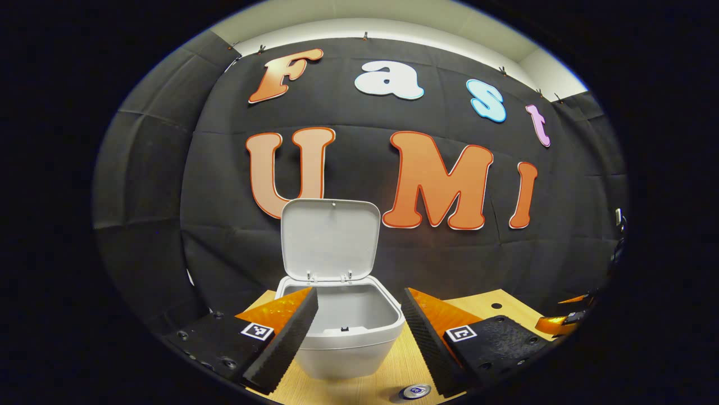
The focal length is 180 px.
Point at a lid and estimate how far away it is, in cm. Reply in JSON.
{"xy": [330, 226], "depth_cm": 36.8}
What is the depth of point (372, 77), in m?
0.465
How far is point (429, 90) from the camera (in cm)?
46.9
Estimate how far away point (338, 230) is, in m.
0.374
